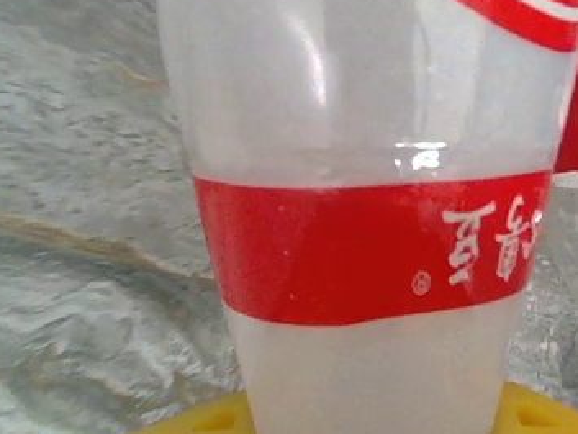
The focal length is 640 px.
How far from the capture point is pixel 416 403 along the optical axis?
67 millimetres

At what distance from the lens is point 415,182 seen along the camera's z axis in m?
0.06

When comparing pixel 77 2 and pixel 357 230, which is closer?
pixel 357 230

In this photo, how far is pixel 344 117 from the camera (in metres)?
0.06

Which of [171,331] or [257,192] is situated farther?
[171,331]

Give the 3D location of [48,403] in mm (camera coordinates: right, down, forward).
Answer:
(-53, 41, 151)

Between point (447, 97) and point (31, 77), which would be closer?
point (447, 97)

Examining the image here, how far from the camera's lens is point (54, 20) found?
154 mm

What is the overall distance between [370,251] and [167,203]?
0.331 ft

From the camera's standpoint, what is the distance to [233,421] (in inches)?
3.22

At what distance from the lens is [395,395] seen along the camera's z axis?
2.63 inches

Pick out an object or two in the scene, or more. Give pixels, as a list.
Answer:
- clear plastic bottle (369, 22)

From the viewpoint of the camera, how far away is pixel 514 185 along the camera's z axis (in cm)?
6.4

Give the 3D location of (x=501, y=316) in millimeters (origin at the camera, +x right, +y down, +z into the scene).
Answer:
(23, 11, 69)

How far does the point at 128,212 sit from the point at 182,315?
1.07 inches

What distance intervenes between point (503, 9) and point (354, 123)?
0.72 inches

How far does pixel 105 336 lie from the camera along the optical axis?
15.3 cm
